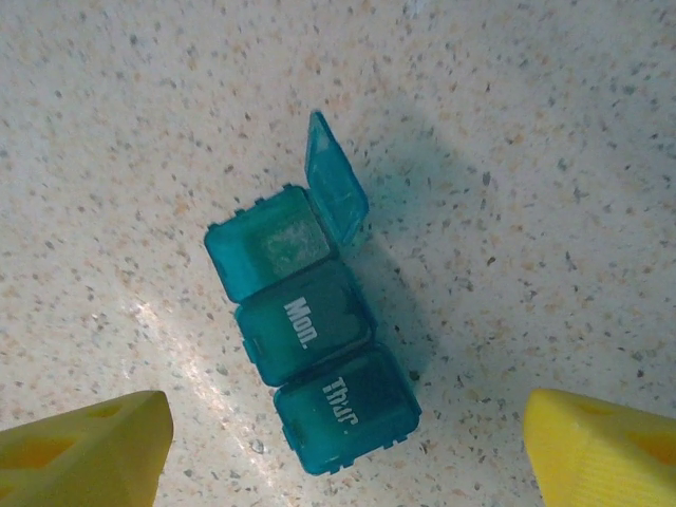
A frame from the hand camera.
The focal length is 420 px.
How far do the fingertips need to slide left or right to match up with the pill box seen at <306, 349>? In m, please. left 0.012 meters
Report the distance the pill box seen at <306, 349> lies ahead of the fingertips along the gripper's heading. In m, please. 0.033 meters
